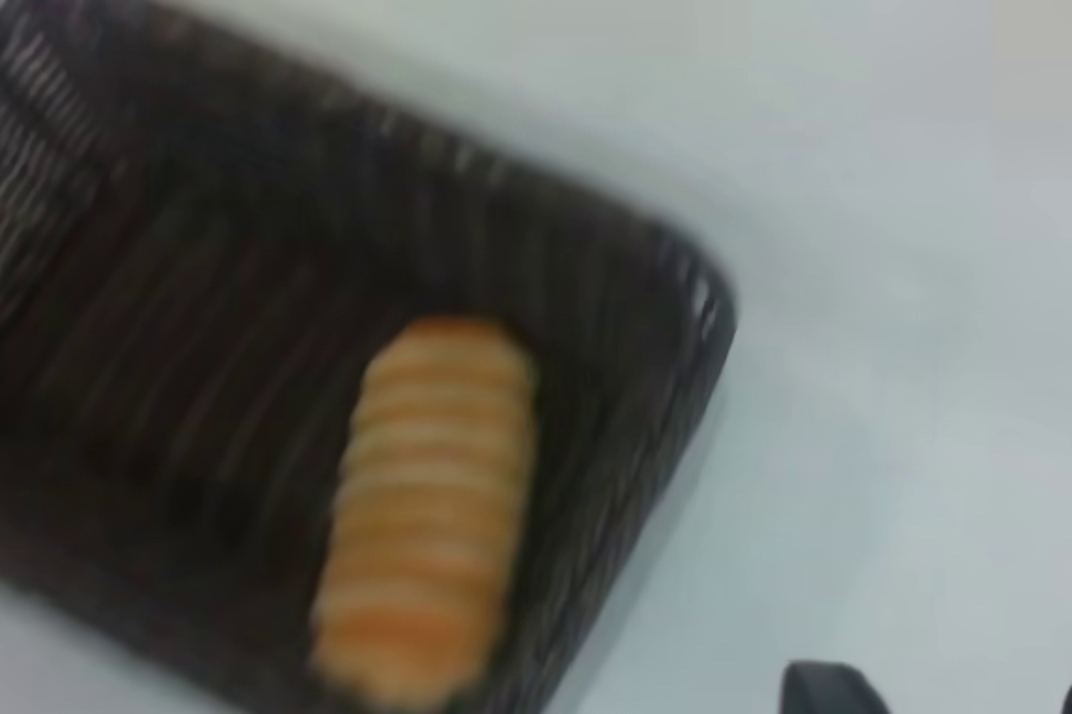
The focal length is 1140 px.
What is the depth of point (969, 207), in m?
0.448
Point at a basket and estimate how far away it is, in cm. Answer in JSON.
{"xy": [154, 301], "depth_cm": 46.1}
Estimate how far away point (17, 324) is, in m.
0.465
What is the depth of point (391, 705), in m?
0.331
